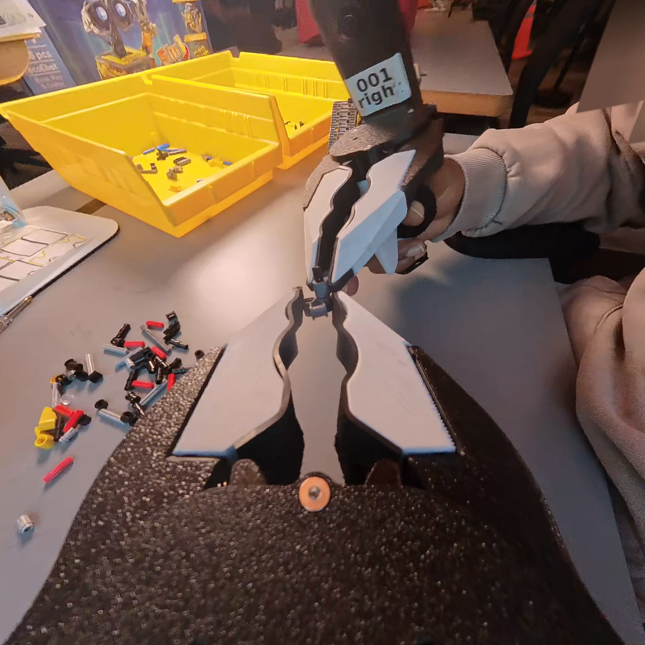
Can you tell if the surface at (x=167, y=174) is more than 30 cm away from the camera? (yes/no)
yes
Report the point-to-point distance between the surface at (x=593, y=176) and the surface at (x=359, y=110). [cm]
24.3 cm
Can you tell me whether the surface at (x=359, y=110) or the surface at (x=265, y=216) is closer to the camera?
the surface at (x=359, y=110)
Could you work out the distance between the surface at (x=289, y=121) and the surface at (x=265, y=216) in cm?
34.9 cm
